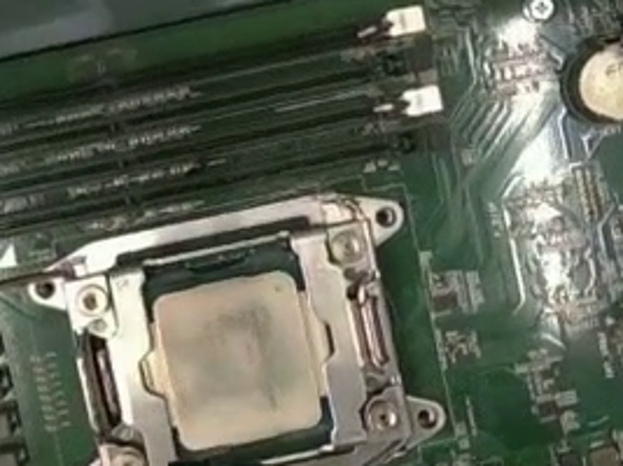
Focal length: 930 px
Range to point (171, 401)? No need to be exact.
Point (171, 401) sits about 10 inches away.

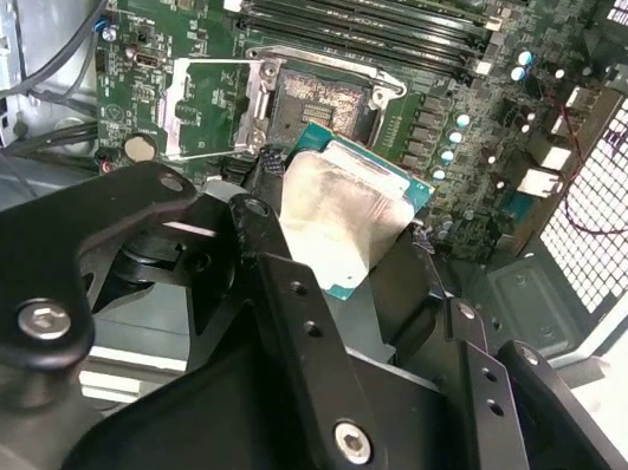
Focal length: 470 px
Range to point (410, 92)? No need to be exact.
Point (410, 92) sits about 12 inches away.

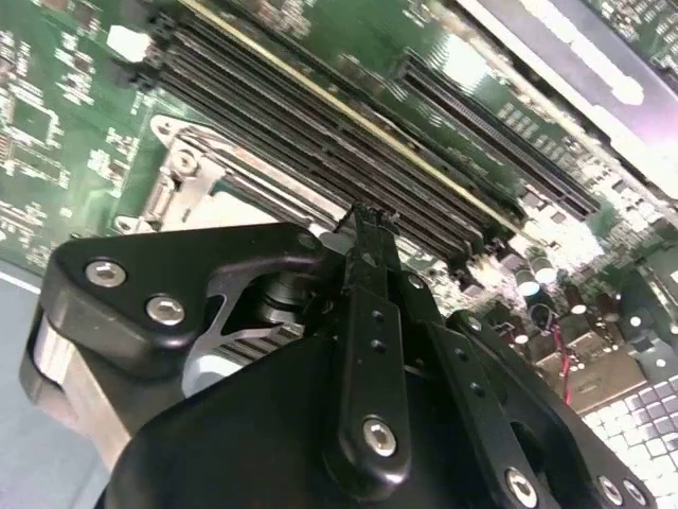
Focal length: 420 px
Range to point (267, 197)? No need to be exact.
Point (267, 197) sits about 7 inches away.

